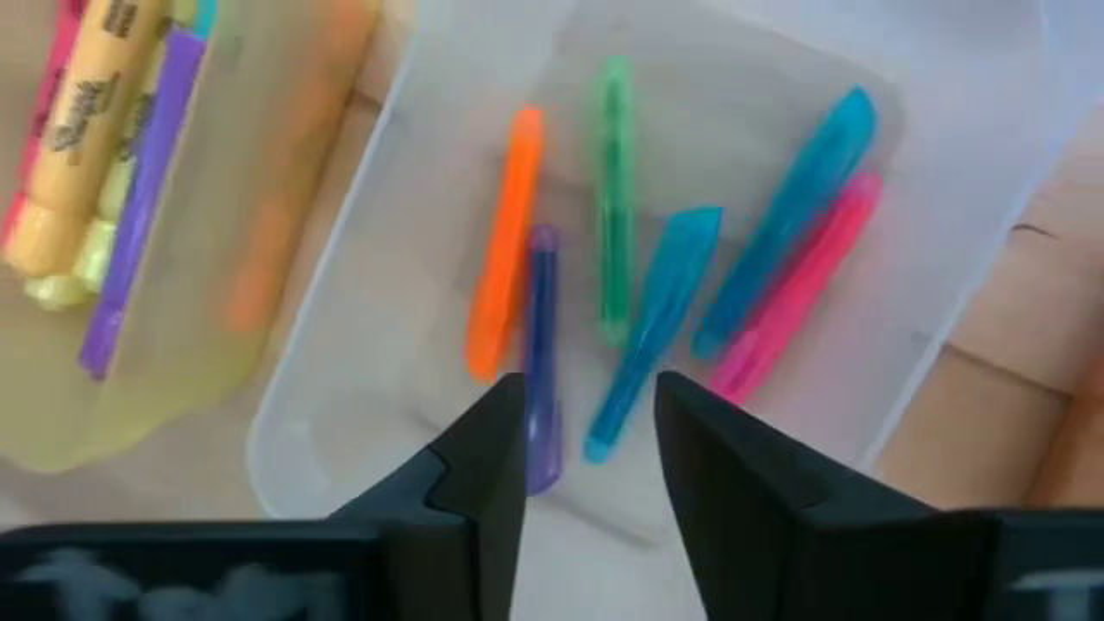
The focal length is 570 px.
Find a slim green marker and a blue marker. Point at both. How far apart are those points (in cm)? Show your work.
Slim green marker: pixel (614, 83), depth ≈ 18.0 cm
Blue marker: pixel (683, 252), depth ≈ 17.2 cm
Gap in the image plane ≈ 5.8 cm
Depth gap = 18.0 - 17.2 = 0.8 cm
Distance = √(gap in the image plane² + depth gap²) = √(5.8² + 0.8²) = 5.9 cm
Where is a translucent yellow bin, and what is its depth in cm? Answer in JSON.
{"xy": [285, 50], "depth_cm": 16.8}
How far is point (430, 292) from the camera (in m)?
0.198
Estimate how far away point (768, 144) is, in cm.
17.1
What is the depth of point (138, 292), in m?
0.147
